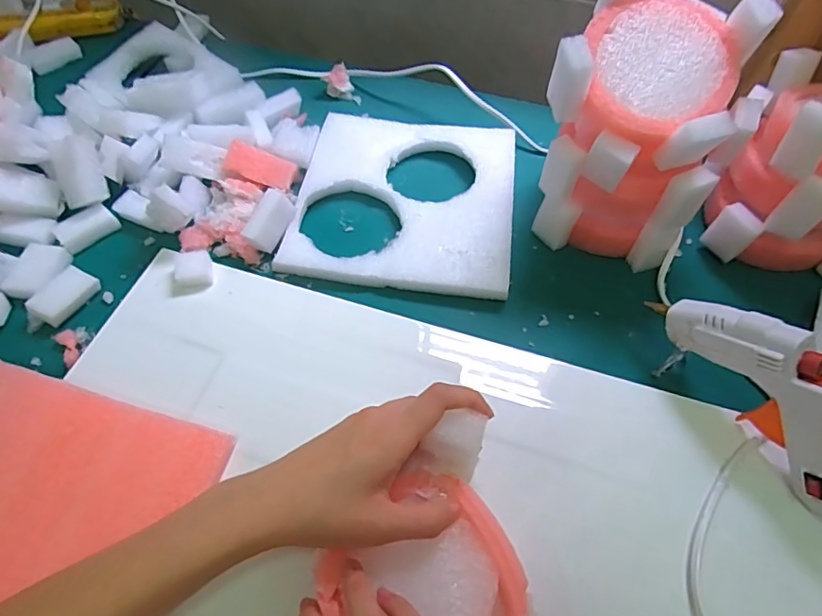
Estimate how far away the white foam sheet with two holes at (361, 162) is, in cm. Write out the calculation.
Edge pixels: (297, 195), (513, 219)
Physical size ≈ 18.0 cm
Size in the image = sqrt((513 - 297)^2 + (219 - 195)^2) = 217 px
Focal length ≈ 530 px
Depth = focal length * physical size / size in the image = 530 * 18.0 / 217 = 44.0 cm
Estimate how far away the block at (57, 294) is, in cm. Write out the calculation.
Edge pixels: (28, 330), (93, 276)
Physical size ≈ 6.1 cm
Size in the image = sqrt((93 - 28)^2 + (330 - 276)^2) = 85 px
Depth = focal length * physical size / size in the image = 530 * 6.1 / 85 = 38.0 cm
